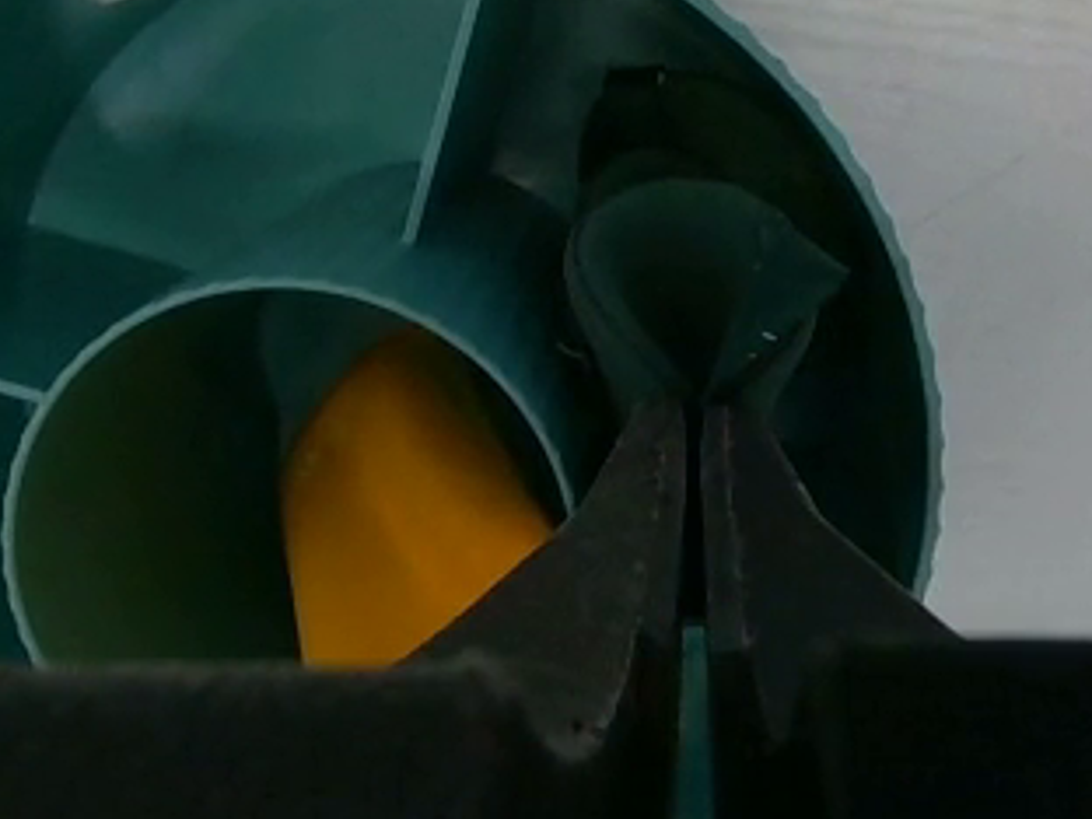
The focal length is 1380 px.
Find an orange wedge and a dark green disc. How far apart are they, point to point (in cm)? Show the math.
Orange wedge: pixel (390, 526), depth: about 17.2 cm
Dark green disc: pixel (694, 274), depth: about 15.8 cm
Difference in the image plane: about 5.0 cm
Depth difference = 17.2 - 15.8 = 1.4 cm
Distance = sqrt(difference in the image plane^2 + depth difference^2) = sqrt(5.0^2 + 1.4^2) = 5.2 cm
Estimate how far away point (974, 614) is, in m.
0.275
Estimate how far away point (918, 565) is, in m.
0.174
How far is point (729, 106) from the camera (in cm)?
21.3
